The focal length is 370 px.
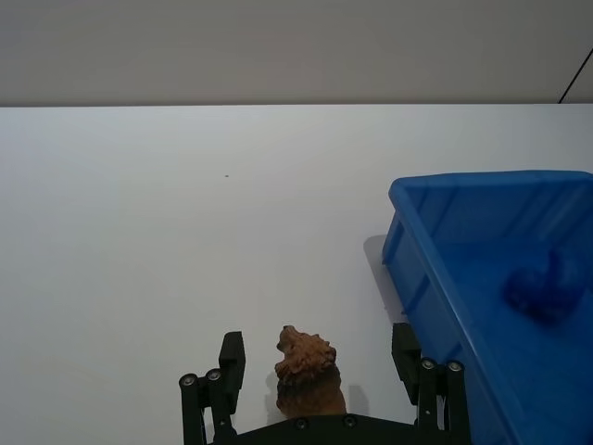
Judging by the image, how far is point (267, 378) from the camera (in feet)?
0.718

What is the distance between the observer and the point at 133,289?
0.251 meters

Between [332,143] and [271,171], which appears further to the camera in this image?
[332,143]

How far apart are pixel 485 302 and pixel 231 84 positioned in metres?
0.354

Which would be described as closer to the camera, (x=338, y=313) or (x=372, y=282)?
(x=338, y=313)

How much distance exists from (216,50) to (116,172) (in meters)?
0.180

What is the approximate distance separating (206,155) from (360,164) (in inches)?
6.23

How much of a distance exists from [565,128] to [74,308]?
1.951 ft

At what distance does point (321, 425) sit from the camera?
0.117 m

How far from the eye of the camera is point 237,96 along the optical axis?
44.8cm

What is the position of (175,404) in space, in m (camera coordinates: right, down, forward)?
(-0.069, 0.106, 0.205)

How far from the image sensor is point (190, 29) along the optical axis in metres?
0.385

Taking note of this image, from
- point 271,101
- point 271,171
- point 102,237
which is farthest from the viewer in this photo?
point 271,101

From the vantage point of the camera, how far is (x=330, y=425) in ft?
0.383

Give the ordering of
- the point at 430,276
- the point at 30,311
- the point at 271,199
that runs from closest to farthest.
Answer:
1. the point at 430,276
2. the point at 30,311
3. the point at 271,199

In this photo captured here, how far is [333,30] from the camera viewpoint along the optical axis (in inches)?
16.34

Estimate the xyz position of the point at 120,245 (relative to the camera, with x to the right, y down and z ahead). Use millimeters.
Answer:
(-134, 21, 275)

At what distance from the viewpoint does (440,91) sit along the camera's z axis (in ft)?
1.646

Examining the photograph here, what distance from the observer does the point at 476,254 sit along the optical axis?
299mm

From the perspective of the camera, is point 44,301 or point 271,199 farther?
point 271,199

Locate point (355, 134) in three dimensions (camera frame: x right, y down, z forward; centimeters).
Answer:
(6.6, -9.4, 42.1)

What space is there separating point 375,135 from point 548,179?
0.195 metres

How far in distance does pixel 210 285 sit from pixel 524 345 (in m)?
0.221
